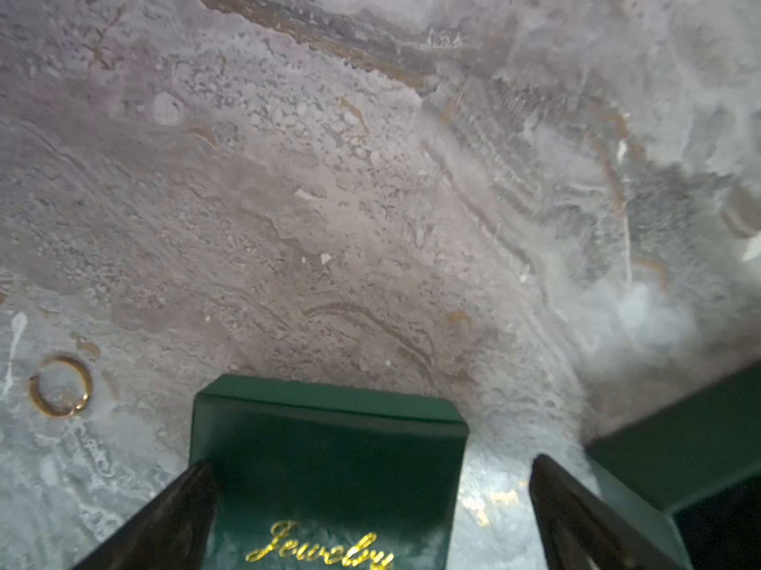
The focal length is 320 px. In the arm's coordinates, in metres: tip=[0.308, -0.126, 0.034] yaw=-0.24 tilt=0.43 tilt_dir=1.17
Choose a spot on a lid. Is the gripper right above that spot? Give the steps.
Lid: pixel (327, 459)
Where the gripper would land: (371, 472)
Gap right in the image ≈ -0.013 m
Gap up in the image ≈ 0.005 m
Image right, in the arm's axes = (cos(yaw), sin(yaw)) = (cos(-0.24), sin(-0.24)) = (0.971, -0.238)
Image up, in the arm's axes = (-sin(yaw), cos(yaw)) = (0.238, 0.971)
Move = gap right × image right + gap up × image up = -0.013 × (0.971, -0.238) + 0.005 × (0.238, 0.971) = (-0.011, 0.008) m
Goal = tip + move = (0.308, -0.126) + (-0.011, 0.008) = (0.297, -0.118) m
Length of the move = √((-0.011)² + 0.008²) = 0.014 m
Lined up (within 0.02 m)? 0.014 < 0.02, so yes
